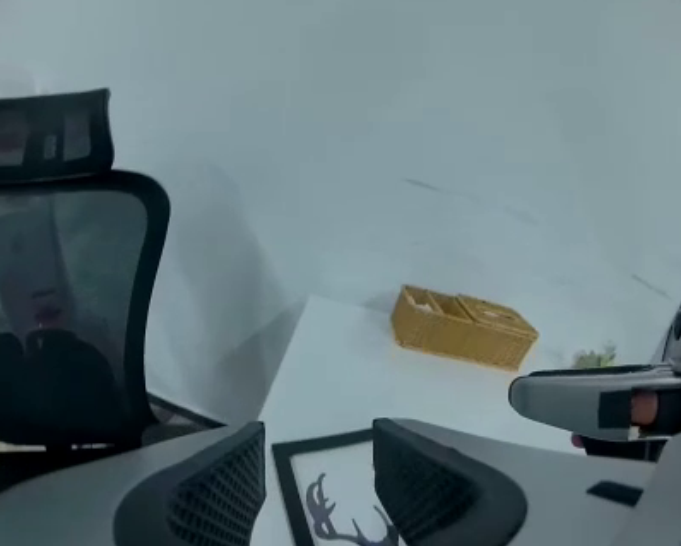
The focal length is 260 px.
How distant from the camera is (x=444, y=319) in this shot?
459 mm

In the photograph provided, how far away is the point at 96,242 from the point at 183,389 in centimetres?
71.7

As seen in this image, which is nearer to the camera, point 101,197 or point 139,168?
point 101,197

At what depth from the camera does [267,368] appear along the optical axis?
72.1 centimetres

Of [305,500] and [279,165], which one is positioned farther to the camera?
[279,165]

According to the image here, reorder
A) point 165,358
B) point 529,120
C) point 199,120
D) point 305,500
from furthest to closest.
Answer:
point 165,358, point 199,120, point 529,120, point 305,500

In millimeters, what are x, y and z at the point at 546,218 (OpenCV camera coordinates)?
(482, -135, 525)

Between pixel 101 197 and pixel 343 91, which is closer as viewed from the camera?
pixel 101 197

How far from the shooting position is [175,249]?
24.91 inches

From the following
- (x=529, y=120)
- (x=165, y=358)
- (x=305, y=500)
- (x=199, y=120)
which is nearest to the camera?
(x=305, y=500)

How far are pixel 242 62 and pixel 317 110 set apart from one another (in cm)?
21.9

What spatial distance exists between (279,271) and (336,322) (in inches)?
8.27

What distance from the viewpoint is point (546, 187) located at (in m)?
0.506

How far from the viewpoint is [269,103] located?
51.1cm

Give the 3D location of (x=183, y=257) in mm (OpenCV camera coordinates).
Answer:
(-429, -49, 638)

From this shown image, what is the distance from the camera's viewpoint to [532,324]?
1.972 ft

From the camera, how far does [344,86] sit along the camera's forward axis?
49.0 centimetres

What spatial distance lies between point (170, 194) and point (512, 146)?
32.51 inches

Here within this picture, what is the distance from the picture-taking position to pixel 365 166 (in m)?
0.538

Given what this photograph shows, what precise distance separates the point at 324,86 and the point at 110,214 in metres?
0.480

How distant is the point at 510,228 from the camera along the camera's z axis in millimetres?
542

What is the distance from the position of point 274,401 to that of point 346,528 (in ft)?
0.537

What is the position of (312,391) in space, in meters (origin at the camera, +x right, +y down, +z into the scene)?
(-0.036, 0.156, 0.318)
